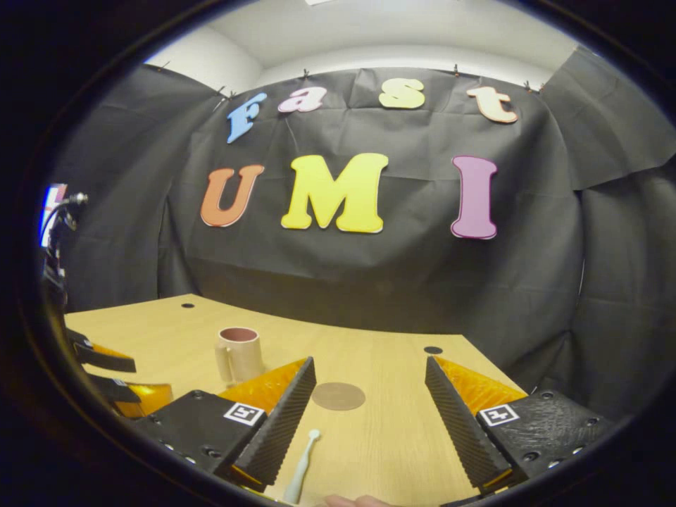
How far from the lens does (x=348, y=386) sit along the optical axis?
13.80 inches

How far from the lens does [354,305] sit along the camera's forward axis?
711mm

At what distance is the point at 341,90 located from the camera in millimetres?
768

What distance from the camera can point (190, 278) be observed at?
3.102 ft

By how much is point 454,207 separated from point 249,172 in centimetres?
80.0

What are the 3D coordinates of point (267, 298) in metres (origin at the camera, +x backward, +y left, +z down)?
(-0.799, 0.267, 0.184)

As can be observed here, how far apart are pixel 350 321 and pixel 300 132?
33.10 inches

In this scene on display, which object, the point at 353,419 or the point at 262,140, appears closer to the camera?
the point at 353,419

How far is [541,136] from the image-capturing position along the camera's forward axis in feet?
1.514

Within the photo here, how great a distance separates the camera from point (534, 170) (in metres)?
0.490

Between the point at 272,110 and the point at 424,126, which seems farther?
the point at 272,110

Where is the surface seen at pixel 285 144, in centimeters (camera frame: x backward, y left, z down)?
(-81.6, 23.2, -50.1)

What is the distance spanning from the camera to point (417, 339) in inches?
23.96

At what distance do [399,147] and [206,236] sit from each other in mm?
890

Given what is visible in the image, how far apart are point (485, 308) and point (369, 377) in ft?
1.453

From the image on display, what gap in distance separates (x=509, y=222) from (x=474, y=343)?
45.9 centimetres

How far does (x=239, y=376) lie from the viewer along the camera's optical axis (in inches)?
12.42

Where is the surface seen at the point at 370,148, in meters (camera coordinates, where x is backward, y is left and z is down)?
(-0.704, -0.100, -0.416)

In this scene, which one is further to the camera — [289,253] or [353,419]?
[289,253]

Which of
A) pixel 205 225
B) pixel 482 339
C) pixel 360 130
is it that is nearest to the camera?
pixel 482 339

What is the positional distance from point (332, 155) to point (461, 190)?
0.463 m

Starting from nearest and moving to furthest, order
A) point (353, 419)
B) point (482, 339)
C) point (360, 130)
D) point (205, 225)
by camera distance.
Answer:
point (353, 419) < point (482, 339) < point (360, 130) < point (205, 225)

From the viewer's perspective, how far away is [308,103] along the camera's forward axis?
2.650 ft
